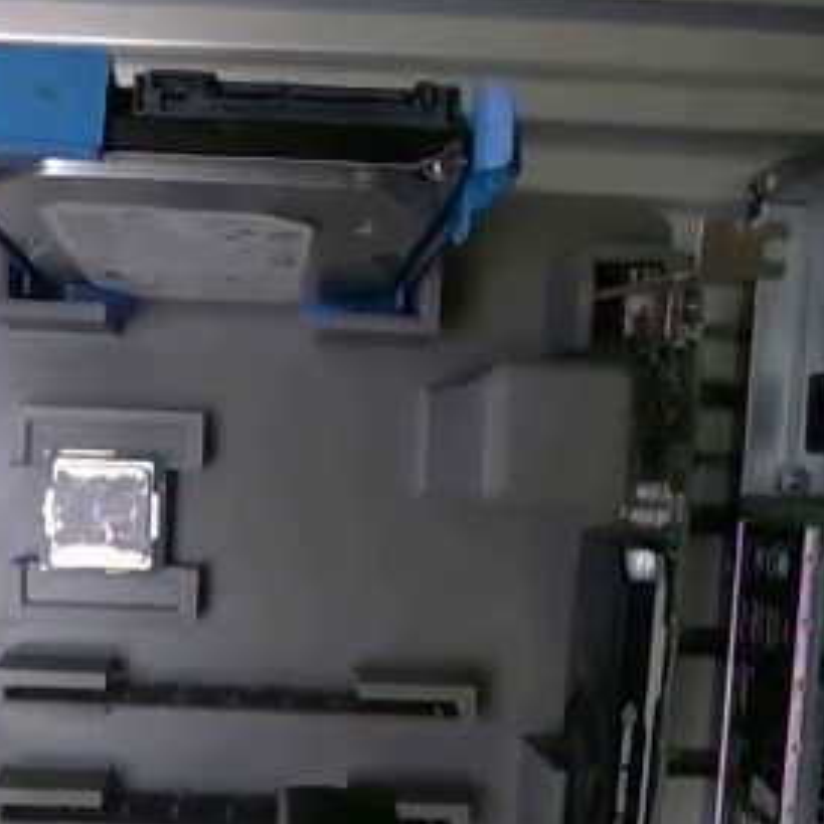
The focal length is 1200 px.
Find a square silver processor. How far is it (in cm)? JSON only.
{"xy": [101, 496], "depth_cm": 35.5}
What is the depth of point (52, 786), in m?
0.35
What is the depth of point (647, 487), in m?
0.30
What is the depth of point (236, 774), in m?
0.37
